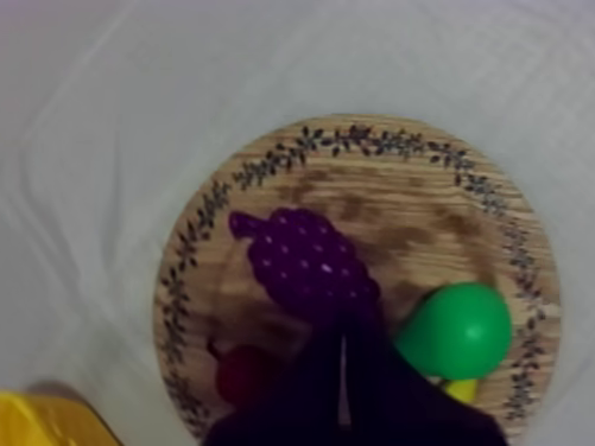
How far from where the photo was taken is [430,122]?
0.36 metres

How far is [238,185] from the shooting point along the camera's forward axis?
14.62 inches

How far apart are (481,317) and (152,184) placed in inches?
11.55

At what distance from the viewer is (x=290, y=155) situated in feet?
1.20

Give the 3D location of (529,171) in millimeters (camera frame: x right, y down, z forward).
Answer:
(185, -42, 334)

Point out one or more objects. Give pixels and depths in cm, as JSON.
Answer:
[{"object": "grapes", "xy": [307, 261], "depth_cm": 30.8}, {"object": "pear", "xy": [456, 329], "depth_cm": 27.6}, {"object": "board", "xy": [407, 166], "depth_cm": 34.6}]

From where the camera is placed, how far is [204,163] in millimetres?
391

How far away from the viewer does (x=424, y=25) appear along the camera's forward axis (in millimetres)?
370

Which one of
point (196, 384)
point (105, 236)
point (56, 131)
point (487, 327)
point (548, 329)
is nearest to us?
point (487, 327)

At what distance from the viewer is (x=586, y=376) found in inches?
11.80

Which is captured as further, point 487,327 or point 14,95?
point 14,95

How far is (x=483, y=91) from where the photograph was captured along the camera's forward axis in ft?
1.15

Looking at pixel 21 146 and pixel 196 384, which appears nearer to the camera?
pixel 196 384

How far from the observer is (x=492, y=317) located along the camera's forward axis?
271mm

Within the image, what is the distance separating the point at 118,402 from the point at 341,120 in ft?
1.04

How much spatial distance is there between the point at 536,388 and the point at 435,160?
0.20m

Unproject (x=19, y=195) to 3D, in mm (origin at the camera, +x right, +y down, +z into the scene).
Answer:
(-303, -30, 432)

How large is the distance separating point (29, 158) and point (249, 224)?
287mm
